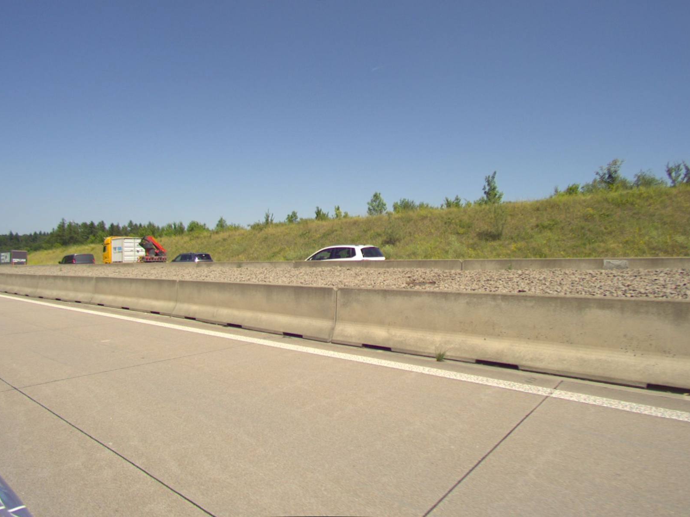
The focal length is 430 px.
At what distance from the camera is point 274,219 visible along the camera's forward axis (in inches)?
2487

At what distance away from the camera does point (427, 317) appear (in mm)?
6923

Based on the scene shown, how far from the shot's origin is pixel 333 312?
809 centimetres

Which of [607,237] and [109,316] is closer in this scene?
[109,316]

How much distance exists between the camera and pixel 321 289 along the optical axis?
833 cm

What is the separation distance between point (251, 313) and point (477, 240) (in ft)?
89.7

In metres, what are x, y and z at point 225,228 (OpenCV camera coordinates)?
(-19.25, -4.79, 68.33)

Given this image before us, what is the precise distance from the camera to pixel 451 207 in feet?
140

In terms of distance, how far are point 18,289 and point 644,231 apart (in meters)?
35.5

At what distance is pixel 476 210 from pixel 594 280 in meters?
31.2

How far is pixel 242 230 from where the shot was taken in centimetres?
6025

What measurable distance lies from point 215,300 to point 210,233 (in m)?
62.8

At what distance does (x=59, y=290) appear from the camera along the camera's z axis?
17.5m

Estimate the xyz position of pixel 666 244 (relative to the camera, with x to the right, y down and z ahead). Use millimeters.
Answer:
(18223, -778, 25399)

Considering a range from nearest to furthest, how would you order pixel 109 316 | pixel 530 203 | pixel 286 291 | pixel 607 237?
1. pixel 286 291
2. pixel 109 316
3. pixel 607 237
4. pixel 530 203

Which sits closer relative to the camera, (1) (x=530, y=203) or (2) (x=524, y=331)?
(2) (x=524, y=331)

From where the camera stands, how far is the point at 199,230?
235ft

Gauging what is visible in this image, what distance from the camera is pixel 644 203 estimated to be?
2963 cm

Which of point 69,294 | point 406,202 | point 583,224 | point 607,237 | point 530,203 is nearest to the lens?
point 69,294

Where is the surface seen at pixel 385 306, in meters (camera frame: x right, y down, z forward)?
(0.69, 0.79, 7.40)

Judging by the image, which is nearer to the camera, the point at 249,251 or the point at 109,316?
the point at 109,316

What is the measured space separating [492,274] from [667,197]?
27.2 metres

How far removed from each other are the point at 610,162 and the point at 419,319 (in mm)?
33623
